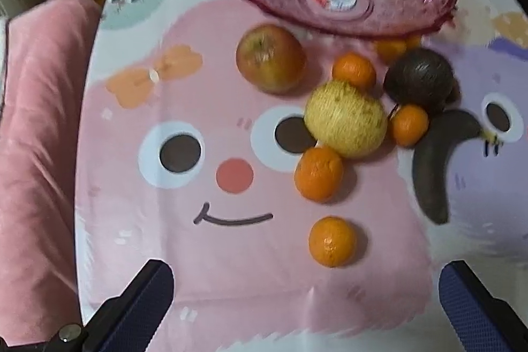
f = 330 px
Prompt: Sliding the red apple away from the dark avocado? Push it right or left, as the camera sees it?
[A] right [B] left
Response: B

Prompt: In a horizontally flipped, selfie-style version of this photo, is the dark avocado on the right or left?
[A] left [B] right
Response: A

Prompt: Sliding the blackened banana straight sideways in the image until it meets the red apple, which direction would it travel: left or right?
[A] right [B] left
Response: B

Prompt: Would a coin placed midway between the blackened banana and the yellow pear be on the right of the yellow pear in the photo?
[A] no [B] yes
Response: B

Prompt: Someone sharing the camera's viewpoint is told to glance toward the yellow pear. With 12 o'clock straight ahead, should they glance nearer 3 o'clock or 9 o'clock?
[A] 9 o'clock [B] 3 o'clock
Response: B

